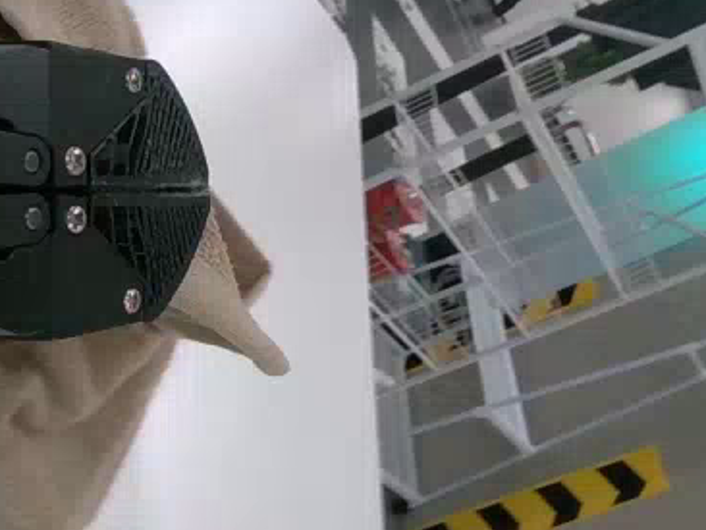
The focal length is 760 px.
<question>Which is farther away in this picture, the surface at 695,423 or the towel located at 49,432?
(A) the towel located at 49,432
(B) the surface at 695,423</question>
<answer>(B) the surface at 695,423</answer>
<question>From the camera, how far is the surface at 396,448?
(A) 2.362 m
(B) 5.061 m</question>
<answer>(A) 2.362 m</answer>
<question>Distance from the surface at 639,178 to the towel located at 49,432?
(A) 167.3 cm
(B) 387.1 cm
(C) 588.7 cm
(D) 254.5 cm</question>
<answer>(D) 254.5 cm</answer>
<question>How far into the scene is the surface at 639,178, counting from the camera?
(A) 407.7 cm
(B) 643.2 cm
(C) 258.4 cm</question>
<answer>(C) 258.4 cm</answer>
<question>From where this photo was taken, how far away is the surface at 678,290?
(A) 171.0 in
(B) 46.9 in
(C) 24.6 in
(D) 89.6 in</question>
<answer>(D) 89.6 in</answer>
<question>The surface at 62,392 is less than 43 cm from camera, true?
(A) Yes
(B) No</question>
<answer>(A) Yes</answer>
